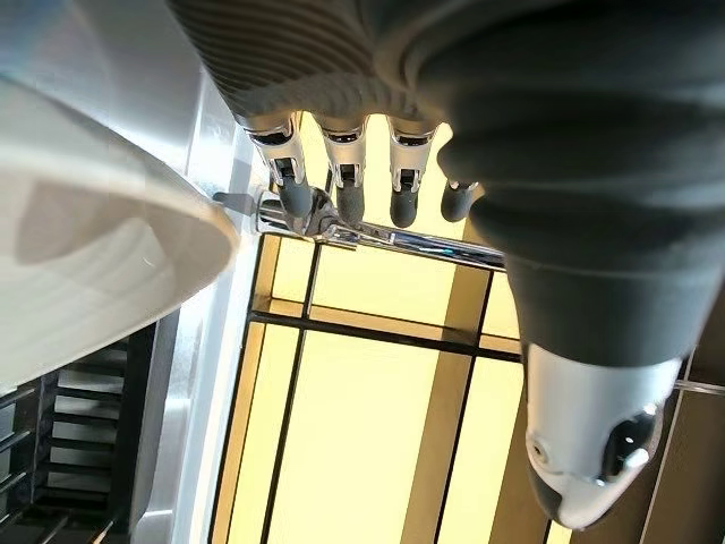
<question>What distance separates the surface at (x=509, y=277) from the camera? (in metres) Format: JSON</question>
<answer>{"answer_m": 0.079}</answer>
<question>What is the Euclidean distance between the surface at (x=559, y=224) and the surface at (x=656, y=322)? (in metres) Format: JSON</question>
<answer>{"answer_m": 0.024}</answer>
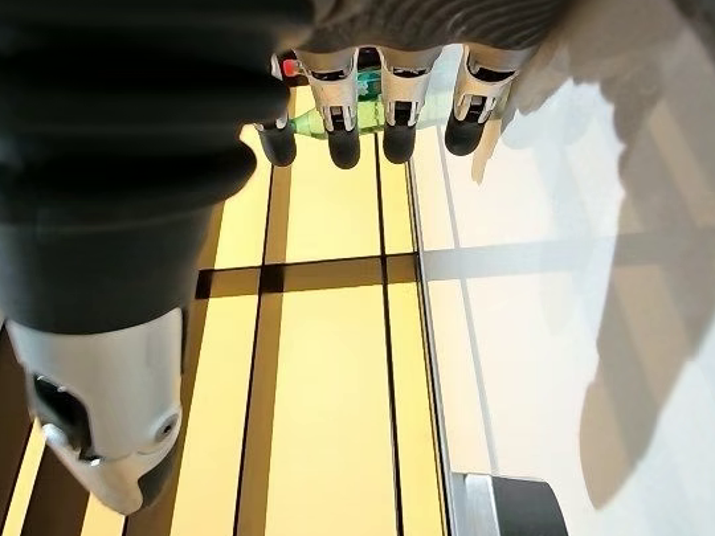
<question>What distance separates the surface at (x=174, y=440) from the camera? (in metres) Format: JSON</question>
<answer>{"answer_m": 0.088}</answer>
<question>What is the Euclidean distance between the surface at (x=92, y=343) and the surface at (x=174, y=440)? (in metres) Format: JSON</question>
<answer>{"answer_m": 0.033}</answer>
